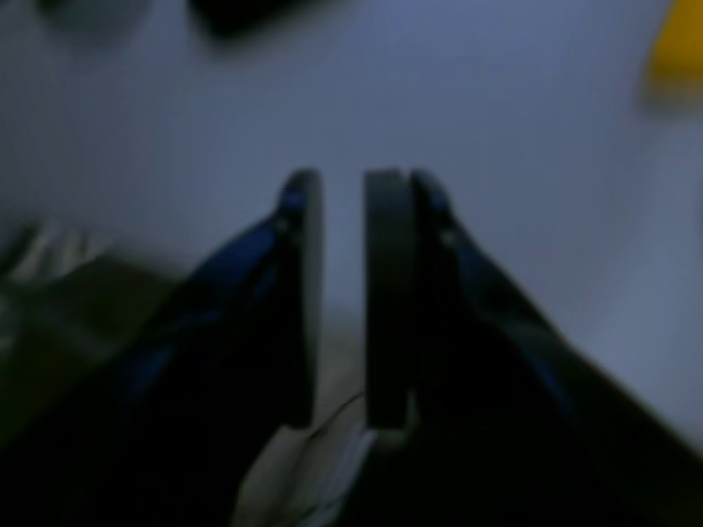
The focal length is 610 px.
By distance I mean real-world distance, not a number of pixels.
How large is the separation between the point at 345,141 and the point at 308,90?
51 millimetres

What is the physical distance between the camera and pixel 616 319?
0.187m

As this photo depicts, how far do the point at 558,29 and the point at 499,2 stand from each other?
3.8 centimetres

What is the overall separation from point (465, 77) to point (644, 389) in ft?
0.501

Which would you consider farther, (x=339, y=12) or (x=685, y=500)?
(x=339, y=12)

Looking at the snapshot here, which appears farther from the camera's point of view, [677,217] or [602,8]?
[602,8]

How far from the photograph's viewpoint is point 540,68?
0.815 feet

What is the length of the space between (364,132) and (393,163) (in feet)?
0.091

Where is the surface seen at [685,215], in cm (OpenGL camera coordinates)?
(10.8, 1.6, -19.3)

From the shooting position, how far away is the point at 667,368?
0.174 meters

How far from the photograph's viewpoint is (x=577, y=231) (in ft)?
0.679

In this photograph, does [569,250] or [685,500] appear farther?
[569,250]

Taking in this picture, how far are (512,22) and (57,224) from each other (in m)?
0.261

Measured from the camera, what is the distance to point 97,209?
0.332 m

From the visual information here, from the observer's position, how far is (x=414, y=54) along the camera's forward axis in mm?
288

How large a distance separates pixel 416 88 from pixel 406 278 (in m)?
0.197

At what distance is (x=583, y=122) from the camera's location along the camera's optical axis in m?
0.227

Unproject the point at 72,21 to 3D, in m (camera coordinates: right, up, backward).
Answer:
(-0.220, 0.192, -0.474)

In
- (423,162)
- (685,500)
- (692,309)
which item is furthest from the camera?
(423,162)

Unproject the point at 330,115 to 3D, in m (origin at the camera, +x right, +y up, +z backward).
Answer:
(-0.010, 0.071, -0.290)

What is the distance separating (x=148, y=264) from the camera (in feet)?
0.967

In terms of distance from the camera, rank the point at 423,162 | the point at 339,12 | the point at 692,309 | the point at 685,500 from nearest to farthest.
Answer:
the point at 685,500, the point at 692,309, the point at 423,162, the point at 339,12

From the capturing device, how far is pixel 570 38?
0.250m
